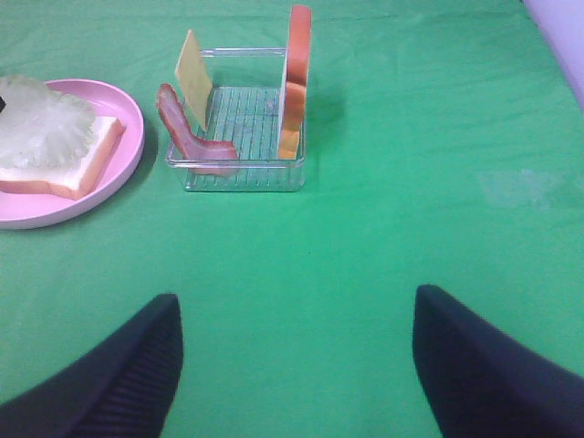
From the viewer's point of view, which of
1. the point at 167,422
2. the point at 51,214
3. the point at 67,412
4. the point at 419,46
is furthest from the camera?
the point at 419,46

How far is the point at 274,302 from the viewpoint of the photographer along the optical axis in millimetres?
386

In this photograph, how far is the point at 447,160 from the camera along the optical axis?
48.4 centimetres

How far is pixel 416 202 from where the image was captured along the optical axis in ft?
1.476

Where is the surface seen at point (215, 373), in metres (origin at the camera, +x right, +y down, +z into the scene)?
(-0.058, 0.130, 0.350)

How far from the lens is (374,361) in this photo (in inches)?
13.86

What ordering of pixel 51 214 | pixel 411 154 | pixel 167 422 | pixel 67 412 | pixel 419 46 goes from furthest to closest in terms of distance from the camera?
1. pixel 419 46
2. pixel 411 154
3. pixel 51 214
4. pixel 167 422
5. pixel 67 412

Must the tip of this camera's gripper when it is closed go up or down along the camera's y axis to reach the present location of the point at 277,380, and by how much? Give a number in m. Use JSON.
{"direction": "down", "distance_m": 0.102}

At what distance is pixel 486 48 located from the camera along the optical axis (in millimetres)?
606

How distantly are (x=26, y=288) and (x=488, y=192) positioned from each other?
438mm

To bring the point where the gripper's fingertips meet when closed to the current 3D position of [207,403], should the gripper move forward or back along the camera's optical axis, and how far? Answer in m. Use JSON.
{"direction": "forward", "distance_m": 0.216}

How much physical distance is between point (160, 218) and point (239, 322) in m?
0.138

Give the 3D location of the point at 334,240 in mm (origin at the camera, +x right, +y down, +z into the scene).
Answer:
(39, 35, 423)

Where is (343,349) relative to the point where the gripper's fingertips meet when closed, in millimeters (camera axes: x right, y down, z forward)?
(40, 84, 239)

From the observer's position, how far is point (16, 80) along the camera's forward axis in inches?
18.72

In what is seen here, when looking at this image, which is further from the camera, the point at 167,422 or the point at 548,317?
the point at 548,317

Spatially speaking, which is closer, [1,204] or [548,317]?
[548,317]

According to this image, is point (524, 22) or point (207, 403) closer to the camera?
point (207, 403)

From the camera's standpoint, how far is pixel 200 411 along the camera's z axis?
33.4 cm

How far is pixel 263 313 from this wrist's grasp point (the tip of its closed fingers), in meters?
0.268

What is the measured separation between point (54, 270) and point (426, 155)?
38.1cm

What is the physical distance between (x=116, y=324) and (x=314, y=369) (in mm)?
166

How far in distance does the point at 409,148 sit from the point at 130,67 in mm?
370

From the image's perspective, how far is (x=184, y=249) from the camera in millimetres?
422

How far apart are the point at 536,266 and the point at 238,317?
26.0 cm

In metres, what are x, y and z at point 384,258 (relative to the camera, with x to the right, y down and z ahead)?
(0.083, 0.050, 0.410)

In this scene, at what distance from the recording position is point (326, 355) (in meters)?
0.356
